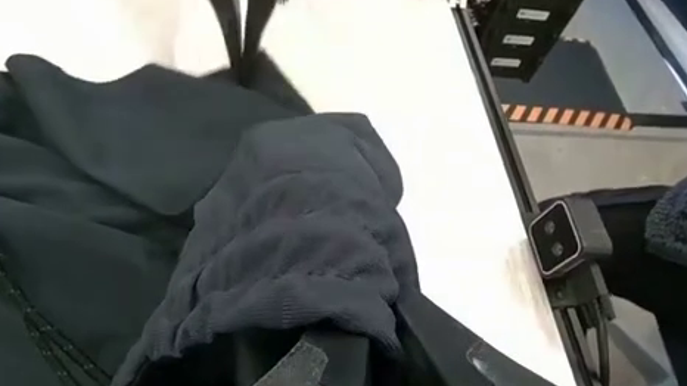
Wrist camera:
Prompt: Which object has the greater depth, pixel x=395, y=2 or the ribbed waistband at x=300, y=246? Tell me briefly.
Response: Pixel x=395, y=2, I'd say.

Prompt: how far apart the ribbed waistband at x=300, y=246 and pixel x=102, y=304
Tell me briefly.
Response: 0.210 metres or so.

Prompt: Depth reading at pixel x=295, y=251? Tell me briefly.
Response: 0.099 metres or so.

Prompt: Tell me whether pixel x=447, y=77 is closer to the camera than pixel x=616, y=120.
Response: Yes

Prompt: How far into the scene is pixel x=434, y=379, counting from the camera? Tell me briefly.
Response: About 0.066 metres from the camera.

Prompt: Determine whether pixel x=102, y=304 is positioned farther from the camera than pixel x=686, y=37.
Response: No

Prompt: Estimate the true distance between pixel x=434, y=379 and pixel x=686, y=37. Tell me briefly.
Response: About 2.395 metres, straight-line.

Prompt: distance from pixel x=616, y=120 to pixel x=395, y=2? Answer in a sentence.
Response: It's about 1.455 metres.

